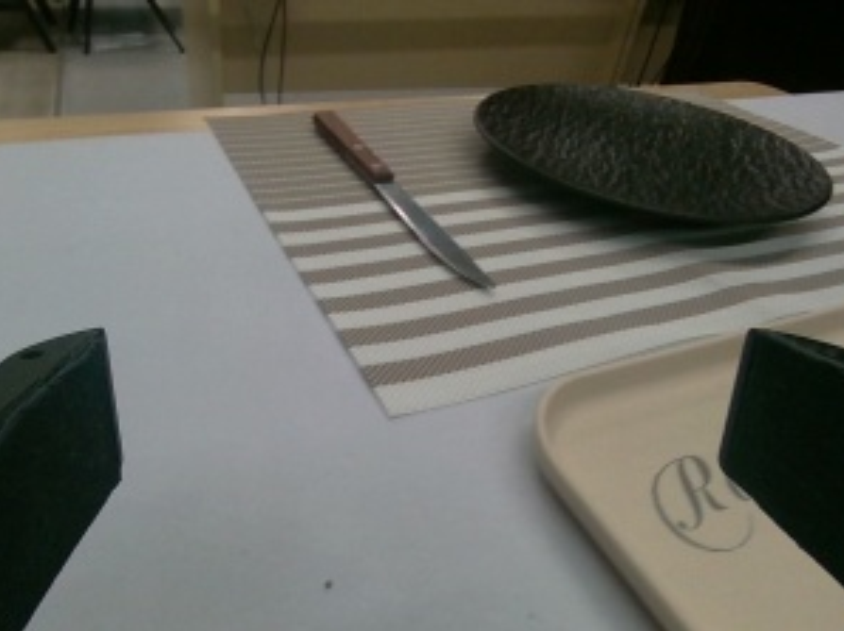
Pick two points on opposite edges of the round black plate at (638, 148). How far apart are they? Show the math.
Actual size: about 20.1 cm
Edge pixels: (480, 106), (824, 200)
Apparent size = sqrt((824 - 480)^2 + (200 - 106)^2) = 357 px
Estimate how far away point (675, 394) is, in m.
0.224
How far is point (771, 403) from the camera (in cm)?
8.7
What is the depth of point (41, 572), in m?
0.071
